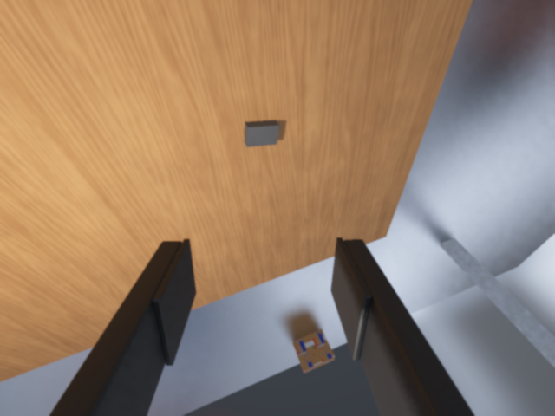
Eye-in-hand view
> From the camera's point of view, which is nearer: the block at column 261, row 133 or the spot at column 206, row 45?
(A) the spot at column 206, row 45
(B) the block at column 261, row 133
A
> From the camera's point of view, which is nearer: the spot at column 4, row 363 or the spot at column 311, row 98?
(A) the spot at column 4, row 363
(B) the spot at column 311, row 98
B
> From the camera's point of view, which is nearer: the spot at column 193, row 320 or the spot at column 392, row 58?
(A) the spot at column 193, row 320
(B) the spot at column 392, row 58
B
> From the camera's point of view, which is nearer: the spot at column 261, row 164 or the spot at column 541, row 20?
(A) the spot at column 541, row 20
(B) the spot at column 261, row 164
B
